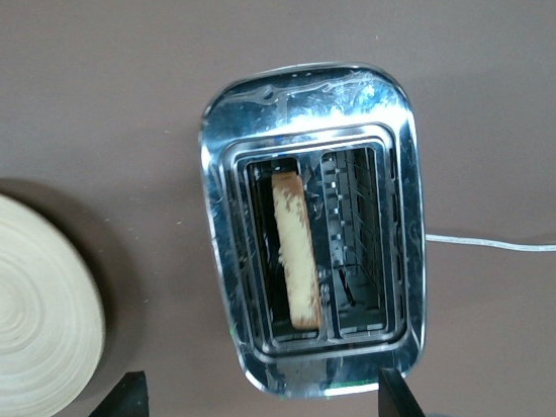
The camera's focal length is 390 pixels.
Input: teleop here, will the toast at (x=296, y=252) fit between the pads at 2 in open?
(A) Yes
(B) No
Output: A
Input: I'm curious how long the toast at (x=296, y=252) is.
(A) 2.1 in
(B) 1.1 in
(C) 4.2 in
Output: C
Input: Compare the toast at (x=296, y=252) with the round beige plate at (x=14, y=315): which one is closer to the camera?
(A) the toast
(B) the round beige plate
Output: A
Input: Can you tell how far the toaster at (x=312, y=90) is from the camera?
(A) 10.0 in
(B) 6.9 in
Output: A
